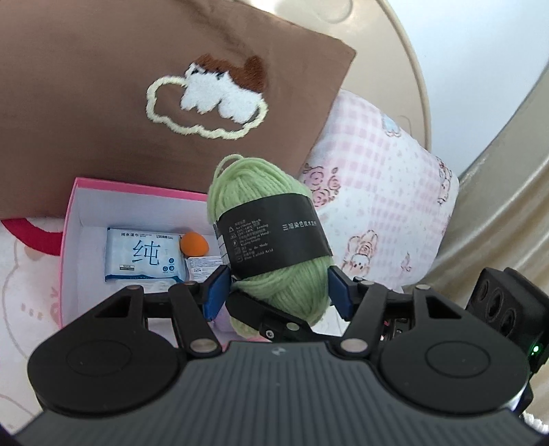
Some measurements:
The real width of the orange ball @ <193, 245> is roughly 1.8in.
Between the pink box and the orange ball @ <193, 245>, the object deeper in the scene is the orange ball.
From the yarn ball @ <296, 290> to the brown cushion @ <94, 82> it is 12.3in.
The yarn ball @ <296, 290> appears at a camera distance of 5.4in.
